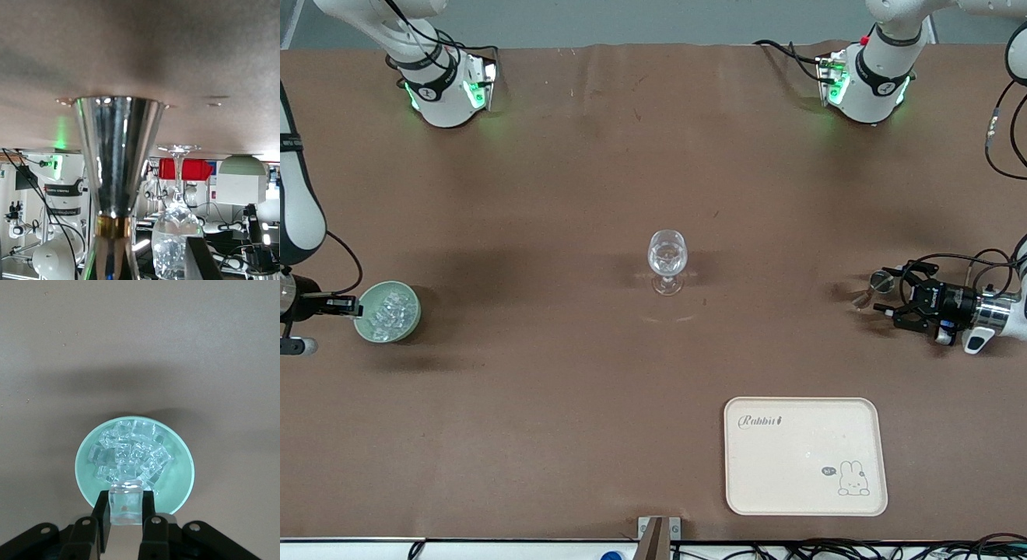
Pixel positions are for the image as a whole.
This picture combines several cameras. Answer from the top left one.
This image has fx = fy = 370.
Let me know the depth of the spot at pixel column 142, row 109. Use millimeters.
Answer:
That's 151 millimeters.
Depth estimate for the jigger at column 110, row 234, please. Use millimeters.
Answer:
Maybe 153 millimeters.
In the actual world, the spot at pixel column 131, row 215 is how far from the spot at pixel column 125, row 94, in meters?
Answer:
Close to 0.05 meters.
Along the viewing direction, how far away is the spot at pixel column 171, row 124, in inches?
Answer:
10 inches from the camera.
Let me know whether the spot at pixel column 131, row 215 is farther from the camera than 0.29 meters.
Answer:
nope
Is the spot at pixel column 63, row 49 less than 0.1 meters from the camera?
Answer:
yep
